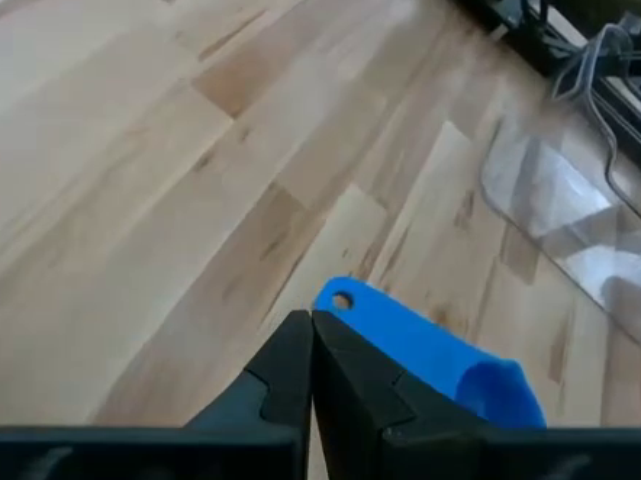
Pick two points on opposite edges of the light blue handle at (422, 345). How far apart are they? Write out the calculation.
True size ≈ 12.9 cm
Edges: (323, 287), (541, 414)
Size in pixels = √((541 - 323)² + (414 - 287)²) = 252 px
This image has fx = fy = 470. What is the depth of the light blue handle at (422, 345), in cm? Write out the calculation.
Distance = focal length · true size / size in pixels = 470 · 12.9 / 252 = 24.1 cm
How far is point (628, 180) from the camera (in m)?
0.554
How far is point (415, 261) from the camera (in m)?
0.339
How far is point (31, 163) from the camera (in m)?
0.241
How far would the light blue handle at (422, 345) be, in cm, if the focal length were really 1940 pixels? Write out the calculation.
Distance = focal length · true size / size in pixels = 1940 · 12.9 / 252 = 99.3 cm
